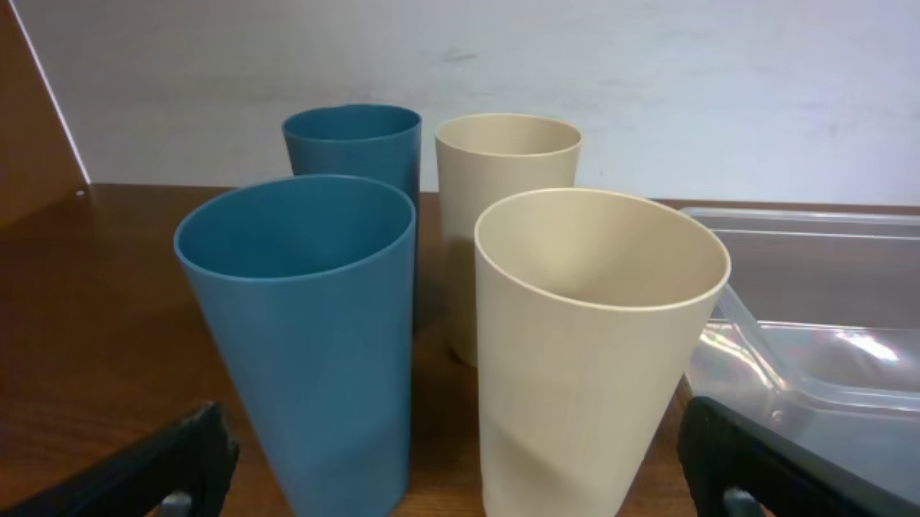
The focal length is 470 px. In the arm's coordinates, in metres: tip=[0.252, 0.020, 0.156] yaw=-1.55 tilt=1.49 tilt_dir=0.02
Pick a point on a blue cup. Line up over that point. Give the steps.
Blue cup: pixel (295, 246)
Spot straight below the gripper: below the image
Error right in the image ≈ -0.080 m
Error up in the image ≈ 0.136 m
Image right, in the arm's axes = (cos(yaw), sin(yaw)) = (cos(-1.55), sin(-1.55)) = (0.021, -1.000)
Image up, in the arm's axes = (-sin(yaw), cos(yaw)) = (1.000, 0.021)
Move = error right × image right + error up × image up = -0.080 × (0.021, -1.000) + 0.136 × (1.000, 0.021) = (0.134, 0.083) m
New position = tip + move = (0.252, 0.020) + (0.134, 0.083) = (0.386, 0.103) m
Distance to move = √(0.134² + 0.083²) = 0.158 m
Lined up before the move (within 0.02 m)? 0.158 ≥ 0.02, so no
